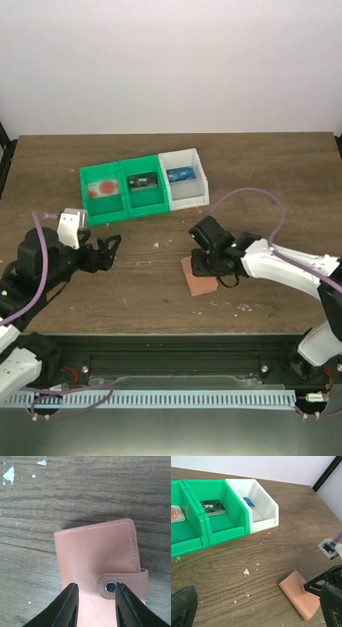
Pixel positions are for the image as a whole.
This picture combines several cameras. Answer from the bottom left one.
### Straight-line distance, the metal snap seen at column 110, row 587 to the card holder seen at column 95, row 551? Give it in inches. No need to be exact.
1

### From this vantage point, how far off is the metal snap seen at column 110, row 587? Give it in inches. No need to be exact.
4

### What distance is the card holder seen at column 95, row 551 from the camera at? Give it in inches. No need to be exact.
4

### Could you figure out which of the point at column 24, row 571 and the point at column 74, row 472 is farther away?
point at column 24, row 571

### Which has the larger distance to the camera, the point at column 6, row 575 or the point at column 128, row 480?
point at column 6, row 575

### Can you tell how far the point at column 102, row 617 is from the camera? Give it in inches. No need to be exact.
5

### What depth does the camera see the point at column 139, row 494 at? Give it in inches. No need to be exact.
5

